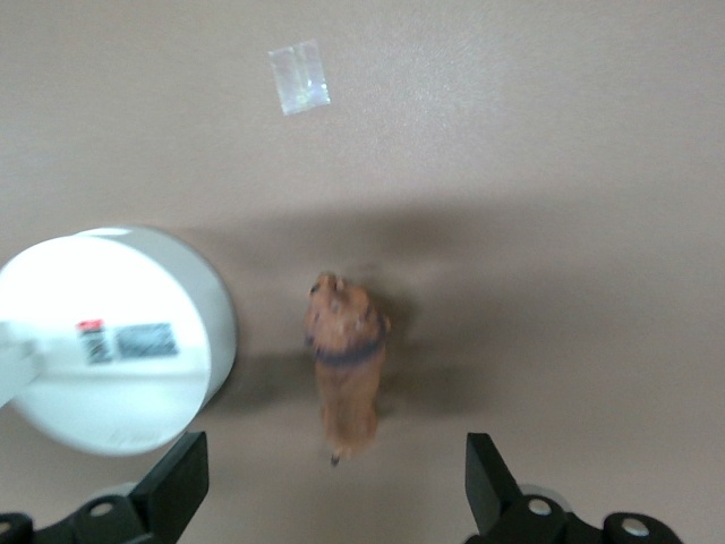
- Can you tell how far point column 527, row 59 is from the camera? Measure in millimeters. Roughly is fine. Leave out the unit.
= 199
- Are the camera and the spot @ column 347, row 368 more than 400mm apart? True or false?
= False
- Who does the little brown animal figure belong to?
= The photo doesn't show who owns it, so I can't tell.
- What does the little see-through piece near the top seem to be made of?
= Clear, shiny plastic
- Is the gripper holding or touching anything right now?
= No, its jaws are open and don't appear to be holding or touching anything.
